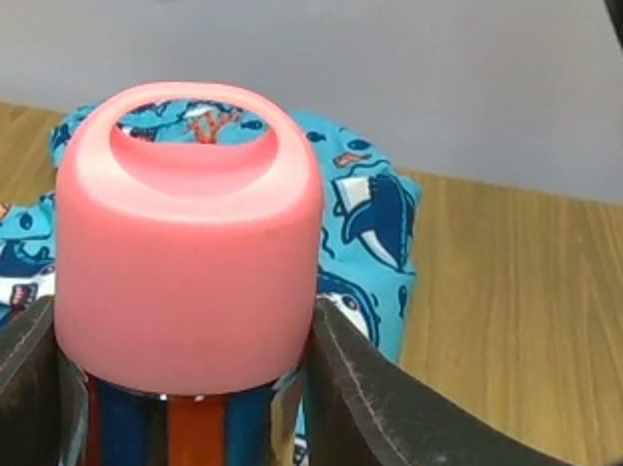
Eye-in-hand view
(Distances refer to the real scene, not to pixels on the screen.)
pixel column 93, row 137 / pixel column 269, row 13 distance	43.9 cm
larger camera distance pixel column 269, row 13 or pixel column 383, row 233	pixel column 269, row 13
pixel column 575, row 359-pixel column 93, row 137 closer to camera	pixel column 93, row 137
